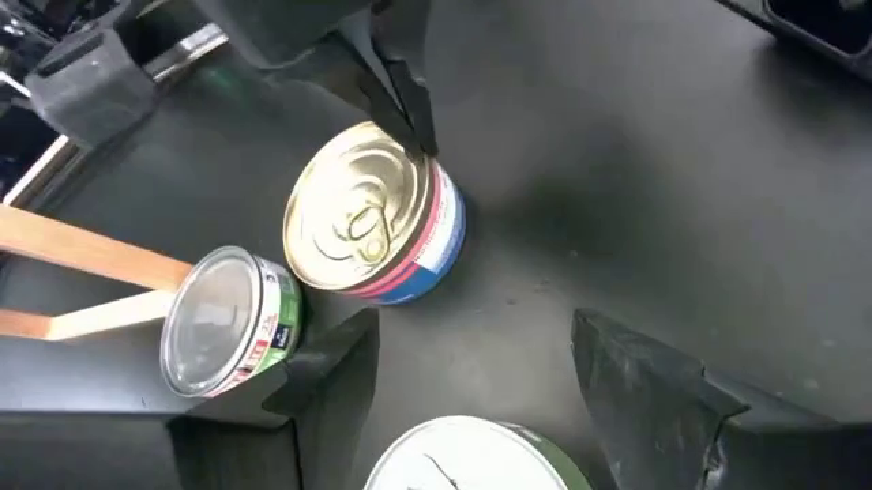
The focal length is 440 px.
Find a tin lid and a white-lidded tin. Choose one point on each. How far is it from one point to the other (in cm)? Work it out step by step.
Tin lid: at (210, 324), depth ~ 24.5 cm
White-lidded tin: at (461, 453), depth ~ 15.1 cm
Gap in the image plane ~ 13.8 cm
Depth gap = 24.5 - 15.1 = 9.4 cm
Total distance = sqrt(gap in the image plane**2 + depth gap**2) = sqrt(13.8**2 + 9.4**2) = 16.7 cm
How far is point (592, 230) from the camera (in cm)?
19.0
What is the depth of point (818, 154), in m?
0.158
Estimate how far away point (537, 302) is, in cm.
19.1
